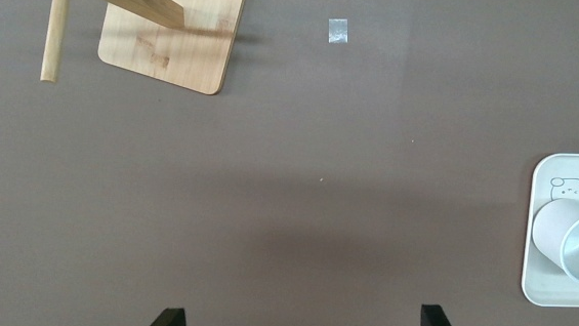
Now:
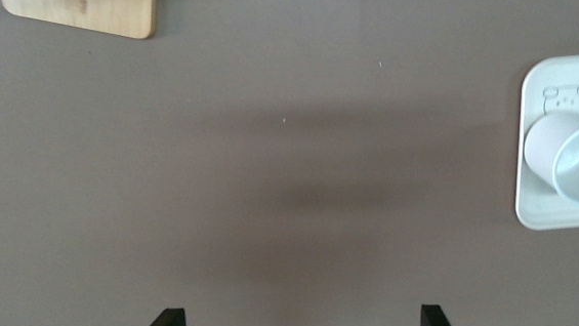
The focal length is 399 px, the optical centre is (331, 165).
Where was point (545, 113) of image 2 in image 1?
[552, 199]
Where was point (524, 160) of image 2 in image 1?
[531, 240]
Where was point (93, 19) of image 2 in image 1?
[171, 74]
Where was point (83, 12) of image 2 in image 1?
[164, 67]
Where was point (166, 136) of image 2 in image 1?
[212, 181]
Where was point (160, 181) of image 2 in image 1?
[198, 222]
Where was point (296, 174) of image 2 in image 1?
[325, 230]
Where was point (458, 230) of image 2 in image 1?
[467, 299]
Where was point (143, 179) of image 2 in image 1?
[183, 218]
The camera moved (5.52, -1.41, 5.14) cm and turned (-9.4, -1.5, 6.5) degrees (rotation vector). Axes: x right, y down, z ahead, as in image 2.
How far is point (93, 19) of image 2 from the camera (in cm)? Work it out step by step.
Same point in image 1: (171, 74)
Lens distortion: small
Without the rotation = (171, 74) rotated by (9.4, 1.5, -6.5) degrees = (162, 23)
Shift in x = 162 - 93 = 69 px
Pixels from centre = 162 - 331 = -169 px
Depth = (focal length · move right - pixels from centre · move ahead) / shift = (399 · 5.52 - (-169) · 5.14) / 69 = (2202.48 - (-868.66)) / 69 = 3071.14 / 69 = 44.5 cm
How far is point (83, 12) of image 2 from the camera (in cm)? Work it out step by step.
Same point in image 1: (164, 67)
Lens distortion: small
Without the rotation = (164, 67) rotated by (9.4, 1.5, -6.5) degrees = (154, 16)
Shift in x = 154 - 83 = 71 px
Pixels from centre = 154 - 331 = -177 px
Depth = (focal length · move right - pixels from centre · move ahead) / shift = (399 · 5.52 - (-177) · 5.14) / 71 = (2202.48 - (-909.78)) / 71 = 3112.26 / 71 = 43.8 cm
